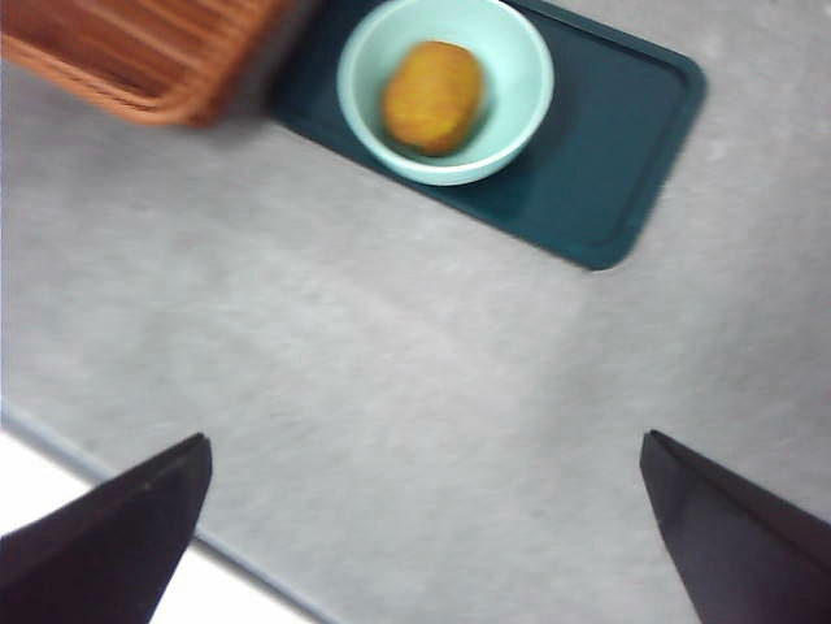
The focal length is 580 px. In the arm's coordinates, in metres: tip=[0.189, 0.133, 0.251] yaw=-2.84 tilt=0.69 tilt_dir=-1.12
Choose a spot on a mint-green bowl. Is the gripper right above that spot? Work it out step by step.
Mint-green bowl: pixel (521, 64)
Spot straight below the gripper: (471, 480)
Offset right in the image ≈ 0.035 m
Offset up in the image ≈ 0.245 m
Image right, in the arm's axes = (cos(yaw), sin(yaw)) = (cos(-2.84), sin(-2.84)) = (-0.955, -0.297)
Image up, in the arm's axes = (-sin(yaw), cos(yaw)) = (0.297, -0.955)
Move = offset right × image right + offset up × image up = 0.035 × (-0.955, -0.297) + 0.245 × (0.297, -0.955) = (0.039, -0.244) m
Target = tip + move = (0.189, 0.133) + (0.039, -0.244) = (0.228, -0.111) m
Length of the move = √(0.039² + (-0.244)²) = 0.247 m
Lined up (within 0.02 m)? 0.247 ≥ 0.02, so no
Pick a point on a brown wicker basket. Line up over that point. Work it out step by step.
Brown wicker basket: pixel (143, 53)
Spot straight below the gripper: (471, 480)
Offset right in the image ≈ -0.228 m
Offset up in the image ≈ 0.289 m
Image right, in the arm's axes = (cos(yaw), sin(yaw)) = (cos(-2.84), sin(-2.84)) = (-0.955, -0.297)
Image up, in the arm's axes = (-sin(yaw), cos(yaw)) = (0.297, -0.955)
Move = offset right × image right + offset up × image up = -0.228 × (-0.955, -0.297) + 0.289 × (0.297, -0.955) = (0.304, -0.208) m
Target = tip + move = (0.189, 0.133) + (0.304, -0.208) = (0.493, -0.075) m
Length of the move = √(0.304² + (-0.208)²) = 0.368 m
Lined up already (within 0.02 m)? 0.368 ≥ 0.02, so no
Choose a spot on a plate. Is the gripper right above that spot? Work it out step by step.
Plate: pixel (610, 168)
Spot straight below the gripper: (471, 480)
Offset right in the image ≈ 0.093 m
Offset up in the image ≈ 0.196 m
Image right, in the arm's axes = (cos(yaw), sin(yaw)) = (cos(-2.84), sin(-2.84)) = (-0.955, -0.297)
Image up, in the arm's axes = (-sin(yaw), cos(yaw)) = (0.297, -0.955)
Move = offset right × image right + offset up × image up = 0.093 × (-0.955, -0.297) + 0.196 × (0.297, -0.955) = (-0.031, -0.215) m
Target = tip + move = (0.189, 0.133) + (-0.031, -0.215) = (0.158, -0.082) m
Length of the move = √((-0.031)² + (-0.215)²) = 0.217 m
Lined up (within 0.02 m)? 0.217 ≥ 0.02, so no
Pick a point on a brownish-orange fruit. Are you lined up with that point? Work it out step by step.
Brownish-orange fruit: pixel (433, 96)
Spot straight below the gripper: (471, 480)
Offset right in the image ≈ -0.018 m
Offset up in the image ≈ 0.220 m
Image right, in the arm's axes = (cos(yaw), sin(yaw)) = (cos(-2.84), sin(-2.84)) = (-0.955, -0.297)
Image up, in the arm's axes = (-sin(yaw), cos(yaw)) = (0.297, -0.955)
Move = offset right × image right + offset up × image up = -0.018 × (-0.955, -0.297) + 0.220 × (0.297, -0.955) = (0.083, -0.205) m
Target = tip + move = (0.189, 0.133) + (0.083, -0.205) = (0.272, -0.072) m
Length of the move = √(0.083² + (-0.205)²) = 0.221 m
Lined up (within 0.02 m)? 0.221 ≥ 0.02, so no
